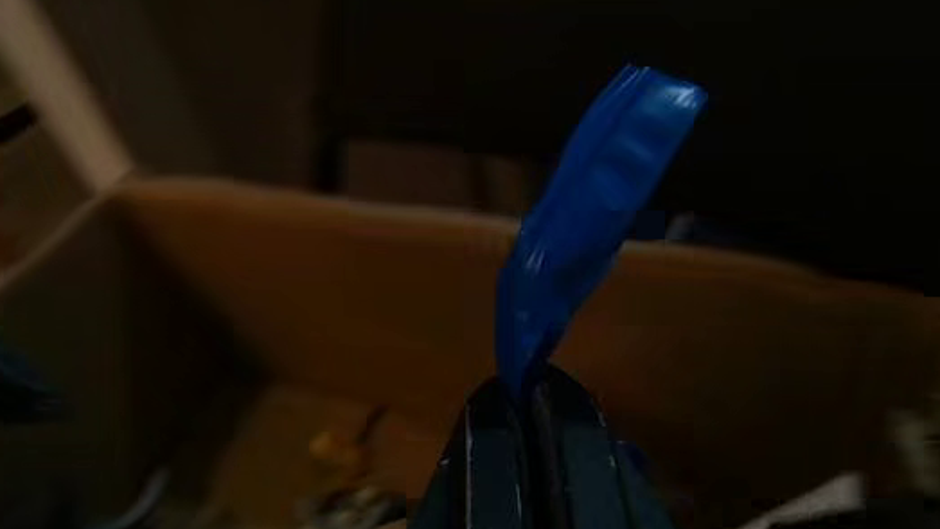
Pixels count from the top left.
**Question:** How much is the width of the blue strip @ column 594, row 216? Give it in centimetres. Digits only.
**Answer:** 1.3

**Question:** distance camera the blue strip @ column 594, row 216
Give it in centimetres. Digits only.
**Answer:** 9.8

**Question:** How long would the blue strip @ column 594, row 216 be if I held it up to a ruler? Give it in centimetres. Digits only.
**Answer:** 4.6

